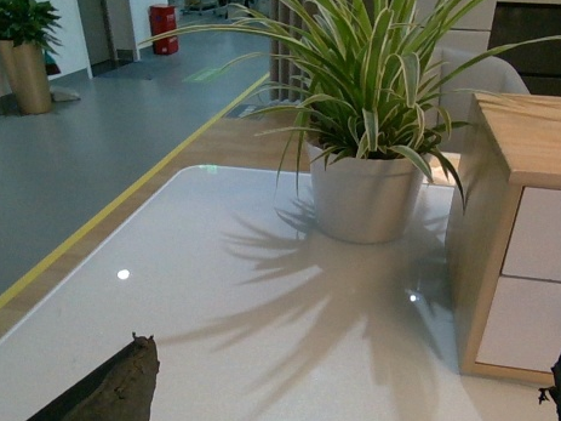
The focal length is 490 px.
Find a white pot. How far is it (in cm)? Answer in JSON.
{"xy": [362, 194], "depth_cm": 63.0}
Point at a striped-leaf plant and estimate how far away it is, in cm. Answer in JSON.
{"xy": [376, 55], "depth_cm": 54.0}
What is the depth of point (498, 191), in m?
0.391
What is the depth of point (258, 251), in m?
0.666
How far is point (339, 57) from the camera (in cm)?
57.7
